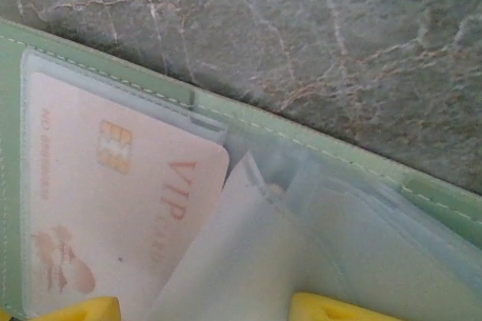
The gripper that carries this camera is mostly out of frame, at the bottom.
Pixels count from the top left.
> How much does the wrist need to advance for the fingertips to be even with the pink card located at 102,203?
2.0 centimetres
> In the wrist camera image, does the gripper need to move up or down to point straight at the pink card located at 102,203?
up
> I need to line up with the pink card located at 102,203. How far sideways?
left 2.5 centimetres
